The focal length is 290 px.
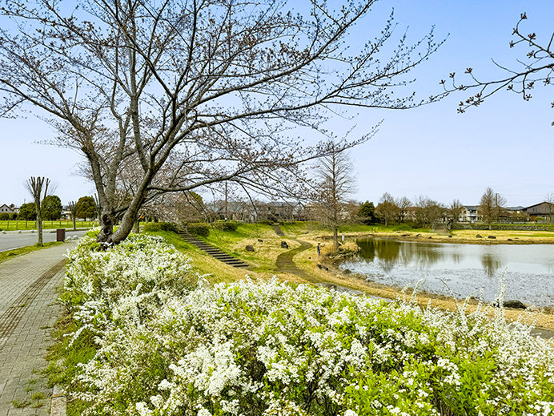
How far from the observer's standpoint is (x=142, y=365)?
9.66ft

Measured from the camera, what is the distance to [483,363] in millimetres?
2064

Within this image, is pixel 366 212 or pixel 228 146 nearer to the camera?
pixel 228 146

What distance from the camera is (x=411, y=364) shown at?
2.40 metres

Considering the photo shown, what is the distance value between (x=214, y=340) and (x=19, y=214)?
7071 cm

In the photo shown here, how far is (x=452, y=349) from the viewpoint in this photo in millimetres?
2404

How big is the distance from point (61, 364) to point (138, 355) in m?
2.41

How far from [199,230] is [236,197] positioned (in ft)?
62.7

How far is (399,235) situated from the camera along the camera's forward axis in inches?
1768

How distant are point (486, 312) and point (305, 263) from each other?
15.8m

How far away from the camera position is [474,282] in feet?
49.1

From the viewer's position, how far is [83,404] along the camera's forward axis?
3381 mm

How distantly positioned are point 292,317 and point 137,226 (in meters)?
23.1

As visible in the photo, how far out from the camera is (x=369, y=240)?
3991 centimetres

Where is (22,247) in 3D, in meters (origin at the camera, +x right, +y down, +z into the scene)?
(-16.42, 2.53, 18.91)

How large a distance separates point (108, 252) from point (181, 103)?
3601 millimetres

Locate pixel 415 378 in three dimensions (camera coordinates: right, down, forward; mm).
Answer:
(977, 1206, 2076)

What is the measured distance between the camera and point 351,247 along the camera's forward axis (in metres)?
26.4

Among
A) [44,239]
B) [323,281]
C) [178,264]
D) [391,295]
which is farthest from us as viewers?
[44,239]

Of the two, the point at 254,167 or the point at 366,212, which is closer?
the point at 254,167

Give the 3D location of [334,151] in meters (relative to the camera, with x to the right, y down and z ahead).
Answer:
(1.11, -1.08, 5.67)

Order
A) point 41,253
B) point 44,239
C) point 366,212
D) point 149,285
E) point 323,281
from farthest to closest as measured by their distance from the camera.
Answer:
point 366,212
point 44,239
point 41,253
point 323,281
point 149,285
